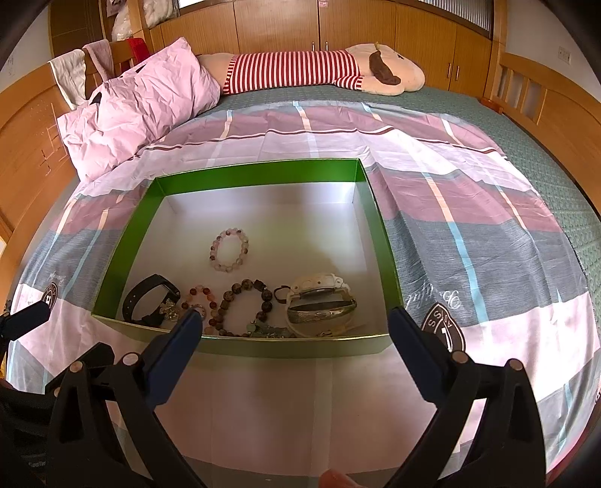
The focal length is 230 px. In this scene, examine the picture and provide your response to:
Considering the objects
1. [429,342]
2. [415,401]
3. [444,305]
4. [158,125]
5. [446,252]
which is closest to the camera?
[429,342]

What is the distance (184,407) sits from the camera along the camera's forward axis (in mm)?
162

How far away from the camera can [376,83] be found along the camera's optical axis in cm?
65.1

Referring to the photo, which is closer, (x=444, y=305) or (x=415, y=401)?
(x=415, y=401)

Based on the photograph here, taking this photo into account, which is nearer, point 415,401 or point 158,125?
point 415,401

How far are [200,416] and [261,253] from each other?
0.633 ft

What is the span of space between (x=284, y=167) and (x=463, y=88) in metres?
1.427

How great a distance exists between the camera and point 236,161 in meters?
0.407

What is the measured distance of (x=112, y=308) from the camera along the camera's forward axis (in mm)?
180

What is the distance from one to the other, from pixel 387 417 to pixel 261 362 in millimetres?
128

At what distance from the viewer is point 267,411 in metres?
0.164

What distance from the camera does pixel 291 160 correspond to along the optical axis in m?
0.261

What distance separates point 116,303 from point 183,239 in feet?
0.428

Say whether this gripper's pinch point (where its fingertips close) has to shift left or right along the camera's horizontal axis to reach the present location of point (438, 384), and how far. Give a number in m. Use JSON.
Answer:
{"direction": "right", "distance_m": 0.048}

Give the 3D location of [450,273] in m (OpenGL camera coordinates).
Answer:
(0.186, -0.034, -0.234)

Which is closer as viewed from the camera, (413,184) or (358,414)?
(358,414)

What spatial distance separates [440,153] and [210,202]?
46.5cm

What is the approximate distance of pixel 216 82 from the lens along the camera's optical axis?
0.608 metres

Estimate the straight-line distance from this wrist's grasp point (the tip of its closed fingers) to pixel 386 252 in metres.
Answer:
0.095

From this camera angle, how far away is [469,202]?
306 mm

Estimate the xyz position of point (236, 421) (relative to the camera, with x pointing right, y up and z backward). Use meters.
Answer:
(-0.054, -0.158, -0.157)

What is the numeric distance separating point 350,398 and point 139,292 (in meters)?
0.222

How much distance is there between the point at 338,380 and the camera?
0.179 meters

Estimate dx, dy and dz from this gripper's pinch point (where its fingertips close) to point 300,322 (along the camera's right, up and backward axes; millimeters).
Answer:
(2, -28, -56)

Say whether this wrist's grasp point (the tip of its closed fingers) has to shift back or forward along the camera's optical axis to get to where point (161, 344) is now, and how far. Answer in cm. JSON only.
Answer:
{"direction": "back", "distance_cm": 5.5}

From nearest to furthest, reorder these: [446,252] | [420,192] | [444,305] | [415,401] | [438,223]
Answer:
1. [415,401]
2. [444,305]
3. [446,252]
4. [438,223]
5. [420,192]

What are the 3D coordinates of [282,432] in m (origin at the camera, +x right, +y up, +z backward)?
(-0.012, -0.162, -0.151)
